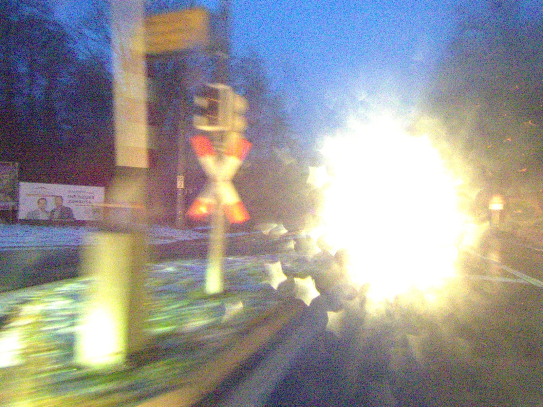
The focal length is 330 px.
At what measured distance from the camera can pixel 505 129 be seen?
107 ft

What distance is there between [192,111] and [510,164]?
35031mm

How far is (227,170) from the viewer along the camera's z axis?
494cm

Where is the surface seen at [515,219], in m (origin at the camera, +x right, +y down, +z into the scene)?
(20.09, 1.26, 27.67)

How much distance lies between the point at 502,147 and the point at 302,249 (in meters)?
28.5

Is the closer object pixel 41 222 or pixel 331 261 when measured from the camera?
pixel 331 261

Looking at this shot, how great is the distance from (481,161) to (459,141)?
2859mm

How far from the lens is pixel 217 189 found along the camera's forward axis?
4.94 metres

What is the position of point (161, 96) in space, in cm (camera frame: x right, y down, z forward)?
(-96, -89, 290)

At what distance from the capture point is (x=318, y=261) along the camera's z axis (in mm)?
8108

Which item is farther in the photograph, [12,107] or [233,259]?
[12,107]

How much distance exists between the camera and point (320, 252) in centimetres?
957

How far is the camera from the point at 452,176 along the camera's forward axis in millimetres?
57936

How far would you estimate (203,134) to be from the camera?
16.0 ft

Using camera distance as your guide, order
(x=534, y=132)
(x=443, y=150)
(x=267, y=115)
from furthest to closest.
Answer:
(x=443, y=150) > (x=534, y=132) > (x=267, y=115)

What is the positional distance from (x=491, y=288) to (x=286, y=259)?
2680cm

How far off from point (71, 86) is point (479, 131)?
112 ft

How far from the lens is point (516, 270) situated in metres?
8.69

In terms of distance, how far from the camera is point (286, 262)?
307 inches

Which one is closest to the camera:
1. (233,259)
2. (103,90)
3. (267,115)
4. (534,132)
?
(103,90)

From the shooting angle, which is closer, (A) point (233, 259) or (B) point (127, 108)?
(B) point (127, 108)

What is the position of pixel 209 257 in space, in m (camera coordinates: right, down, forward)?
(-1.55, 1.31, 8.31)

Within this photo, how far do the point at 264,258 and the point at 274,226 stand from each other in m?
17.7
